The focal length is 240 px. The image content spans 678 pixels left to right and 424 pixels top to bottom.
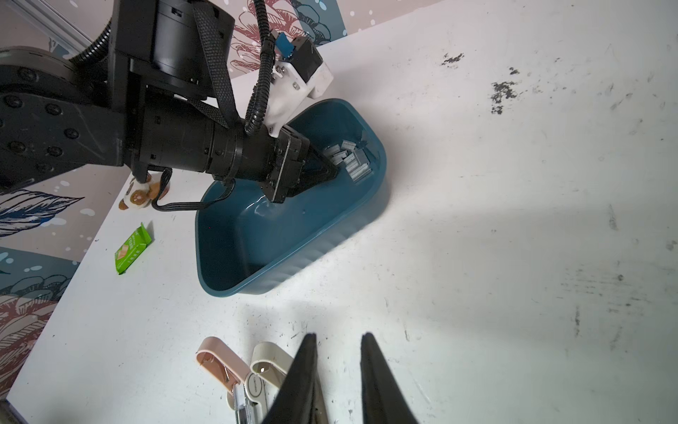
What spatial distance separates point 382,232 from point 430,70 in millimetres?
235

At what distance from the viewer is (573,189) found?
0.212 m

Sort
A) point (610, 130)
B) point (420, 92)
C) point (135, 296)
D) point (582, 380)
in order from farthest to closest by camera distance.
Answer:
point (135, 296) > point (420, 92) > point (610, 130) > point (582, 380)

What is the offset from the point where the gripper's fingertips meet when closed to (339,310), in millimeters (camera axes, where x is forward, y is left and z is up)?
(160, -3, -52)

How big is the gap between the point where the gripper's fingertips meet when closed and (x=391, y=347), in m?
0.153

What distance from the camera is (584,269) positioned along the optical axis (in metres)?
0.188

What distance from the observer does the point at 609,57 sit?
24.6 centimetres

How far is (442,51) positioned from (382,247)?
0.286m

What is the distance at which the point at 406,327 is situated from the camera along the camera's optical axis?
0.729 feet

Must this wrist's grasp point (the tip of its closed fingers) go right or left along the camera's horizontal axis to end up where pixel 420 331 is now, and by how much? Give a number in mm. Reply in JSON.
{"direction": "right", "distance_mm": 76}

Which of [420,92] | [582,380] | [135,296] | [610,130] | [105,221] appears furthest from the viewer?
[105,221]

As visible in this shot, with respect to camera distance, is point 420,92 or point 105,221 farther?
point 105,221

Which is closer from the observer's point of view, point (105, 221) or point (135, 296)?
point (135, 296)

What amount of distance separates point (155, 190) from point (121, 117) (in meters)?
0.423

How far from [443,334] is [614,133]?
232 millimetres

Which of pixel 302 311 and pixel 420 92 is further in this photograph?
pixel 420 92

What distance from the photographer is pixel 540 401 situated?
0.169 meters

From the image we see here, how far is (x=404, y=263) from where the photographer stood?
24.7cm

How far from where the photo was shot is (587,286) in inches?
7.23

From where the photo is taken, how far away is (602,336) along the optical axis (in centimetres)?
17.0

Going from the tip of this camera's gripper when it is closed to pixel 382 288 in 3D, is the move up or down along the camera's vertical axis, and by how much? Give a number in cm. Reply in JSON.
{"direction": "down", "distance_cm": 2.7}

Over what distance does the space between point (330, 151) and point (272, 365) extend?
25.3 cm

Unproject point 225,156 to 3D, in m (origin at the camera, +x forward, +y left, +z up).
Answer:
(0.214, 0.101, 0.043)

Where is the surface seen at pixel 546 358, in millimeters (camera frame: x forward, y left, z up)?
(177, -155, -105)

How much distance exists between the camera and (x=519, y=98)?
0.268 m

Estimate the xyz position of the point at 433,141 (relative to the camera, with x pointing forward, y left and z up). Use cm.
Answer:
(29.0, -11.6, 7.6)

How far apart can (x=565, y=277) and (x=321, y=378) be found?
0.230 meters
